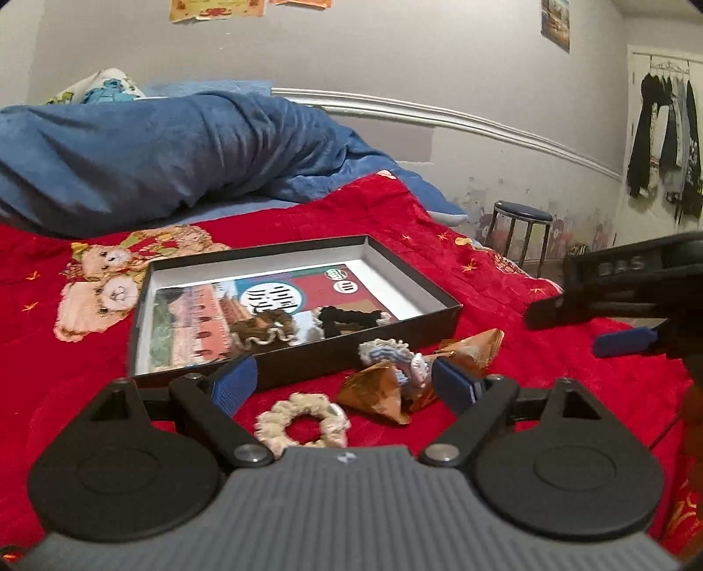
Q: How much farther away does point (x=395, y=93) sit than the black box at (x=329, y=354)?
A: Depth difference is 37.8 inches.
Q: What's the camera's distance to point (x=104, y=381)?
A: About 9.1 inches from the camera.
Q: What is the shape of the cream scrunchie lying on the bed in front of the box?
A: The cream scrunchie is ring-shaped.
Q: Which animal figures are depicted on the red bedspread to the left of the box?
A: Teddy bears
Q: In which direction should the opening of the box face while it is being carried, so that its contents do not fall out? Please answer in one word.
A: Upward
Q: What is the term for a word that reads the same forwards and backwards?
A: A palindrome
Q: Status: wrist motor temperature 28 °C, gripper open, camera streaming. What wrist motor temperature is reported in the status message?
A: 28 °C
Q: Does the cream scrunchie at (x=302, y=423) or point (x=419, y=161) sit farther from the camera?
A: Point (x=419, y=161) is deeper.
